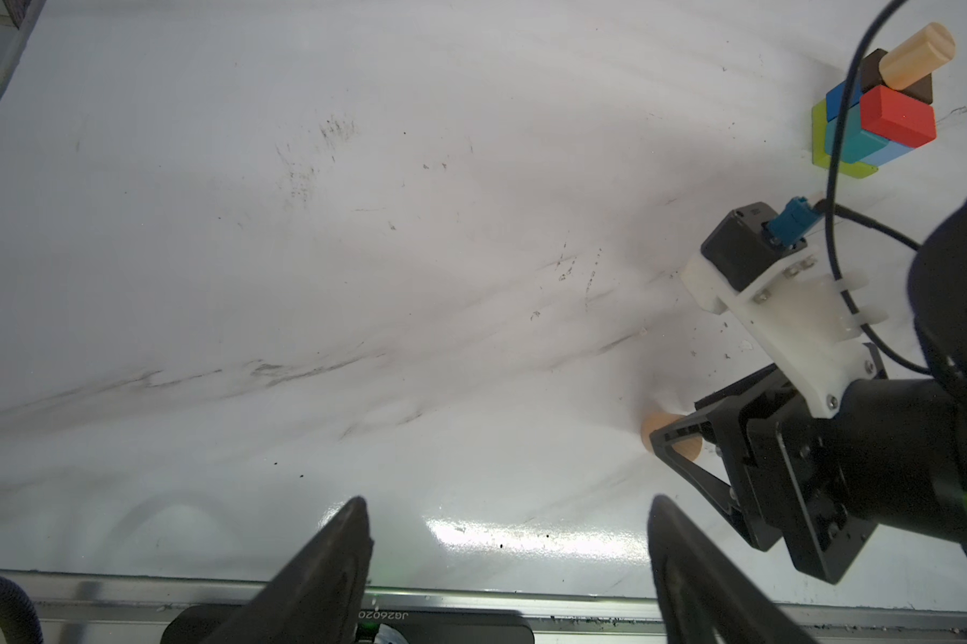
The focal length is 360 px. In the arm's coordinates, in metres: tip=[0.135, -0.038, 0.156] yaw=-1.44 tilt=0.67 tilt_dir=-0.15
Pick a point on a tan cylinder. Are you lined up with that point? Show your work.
Tan cylinder: pixel (925, 52)
Going straight down, the gripper lands at: (457, 438)
Offset right in the image ≈ 0.339 m
Offset up in the image ≈ 0.263 m
Image right, in the arm's axes = (cos(yaw), sin(yaw)) = (cos(-1.44), sin(-1.44)) = (0.130, -0.991)
Image up, in the arm's axes = (-sin(yaw), cos(yaw)) = (0.991, 0.130)
Move = offset right × image right + offset up × image up = 0.339 × (0.130, -0.991) + 0.263 × (0.991, 0.130) = (0.305, -0.302) m
Goal = tip + move = (0.135, -0.038) + (0.305, -0.302) = (0.440, -0.340) m
Length of the move = √(0.305² + (-0.302)²) = 0.429 m
Lined up (within 0.02 m)? 0.429 ≥ 0.02, so no
